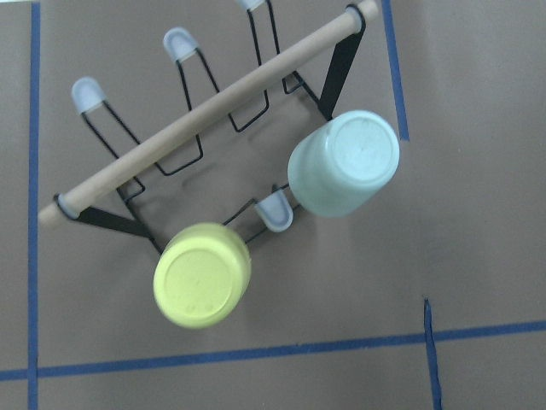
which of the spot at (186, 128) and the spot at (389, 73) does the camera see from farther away spot at (389, 73)
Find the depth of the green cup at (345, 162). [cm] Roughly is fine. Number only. 28
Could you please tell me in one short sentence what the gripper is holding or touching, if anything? No gripper is visible, and nothing appears to be held.
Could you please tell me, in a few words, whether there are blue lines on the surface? Yes, there are.
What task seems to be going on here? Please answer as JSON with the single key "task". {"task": "placing cups on a rack or removing them from it"}
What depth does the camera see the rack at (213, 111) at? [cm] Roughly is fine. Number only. 26
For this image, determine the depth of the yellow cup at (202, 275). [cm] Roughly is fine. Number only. 26
